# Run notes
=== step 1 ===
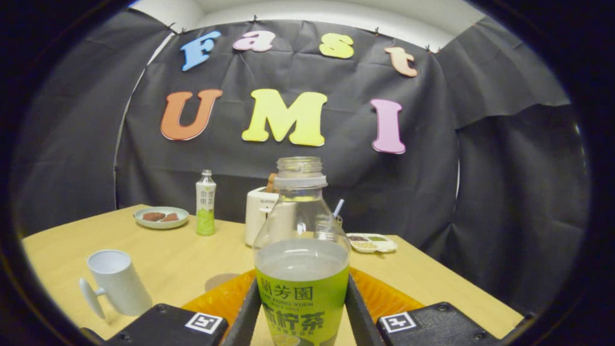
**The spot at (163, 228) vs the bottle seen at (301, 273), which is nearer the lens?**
The bottle seen at (301, 273).

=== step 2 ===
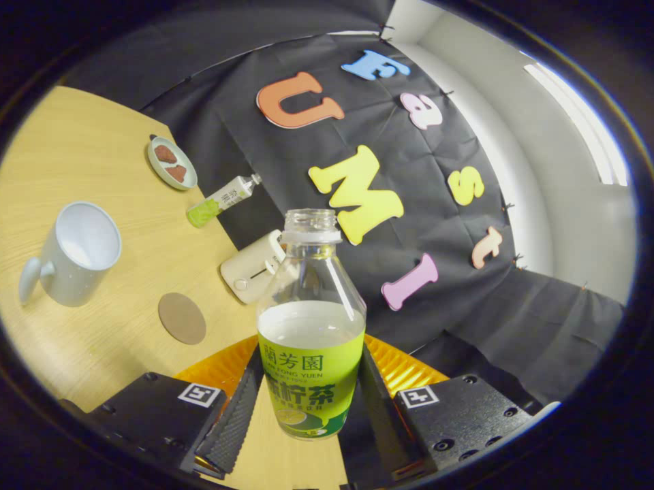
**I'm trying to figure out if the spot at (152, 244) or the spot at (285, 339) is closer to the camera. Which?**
The spot at (285, 339).

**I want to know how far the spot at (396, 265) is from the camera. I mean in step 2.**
0.840 meters.

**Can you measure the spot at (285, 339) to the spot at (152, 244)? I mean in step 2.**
0.383 meters.

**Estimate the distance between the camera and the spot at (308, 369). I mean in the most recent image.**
0.097 meters.

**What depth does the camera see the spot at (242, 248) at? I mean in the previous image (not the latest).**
0.477 meters.

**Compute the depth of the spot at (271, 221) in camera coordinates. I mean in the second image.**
0.712 meters.

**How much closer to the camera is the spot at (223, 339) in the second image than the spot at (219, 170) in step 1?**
0.394 meters.

